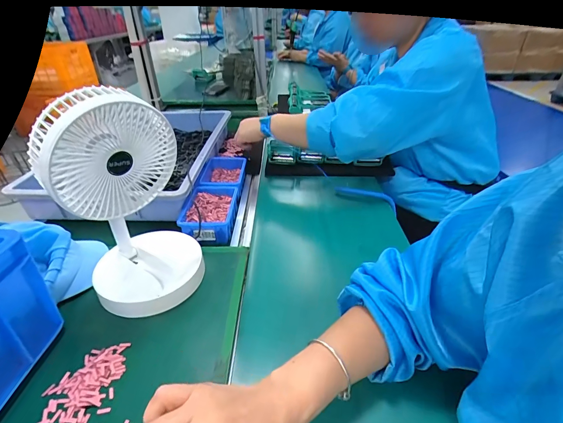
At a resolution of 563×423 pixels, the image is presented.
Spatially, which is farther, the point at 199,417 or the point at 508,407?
the point at 508,407

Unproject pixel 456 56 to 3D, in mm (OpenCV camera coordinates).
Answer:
(391, -346, 696)

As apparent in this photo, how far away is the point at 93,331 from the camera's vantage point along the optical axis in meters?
0.417

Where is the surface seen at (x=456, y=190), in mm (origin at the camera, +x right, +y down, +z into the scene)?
(483, -59, 858)

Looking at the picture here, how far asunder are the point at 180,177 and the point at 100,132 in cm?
37.6

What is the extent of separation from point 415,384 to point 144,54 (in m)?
1.222

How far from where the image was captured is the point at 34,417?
32.8 centimetres

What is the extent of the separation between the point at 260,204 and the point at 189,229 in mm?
224

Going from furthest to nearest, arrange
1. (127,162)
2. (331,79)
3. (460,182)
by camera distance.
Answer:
(331,79)
(460,182)
(127,162)

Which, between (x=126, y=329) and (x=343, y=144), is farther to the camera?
(x=343, y=144)

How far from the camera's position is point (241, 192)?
76.6 cm

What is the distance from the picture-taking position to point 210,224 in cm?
56.1

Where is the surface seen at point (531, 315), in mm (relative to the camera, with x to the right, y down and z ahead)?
(186, 77, 231)

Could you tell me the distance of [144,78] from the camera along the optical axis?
3.745ft

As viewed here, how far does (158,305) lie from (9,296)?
162mm

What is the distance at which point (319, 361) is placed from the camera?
1.047 feet

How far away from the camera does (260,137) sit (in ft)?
2.537

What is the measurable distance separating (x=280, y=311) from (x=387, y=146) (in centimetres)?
52.8

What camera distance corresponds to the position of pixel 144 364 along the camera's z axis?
37.7 centimetres

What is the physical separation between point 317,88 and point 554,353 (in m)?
1.367

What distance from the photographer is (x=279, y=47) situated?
6.178ft

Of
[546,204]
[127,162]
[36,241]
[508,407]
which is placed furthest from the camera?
[36,241]
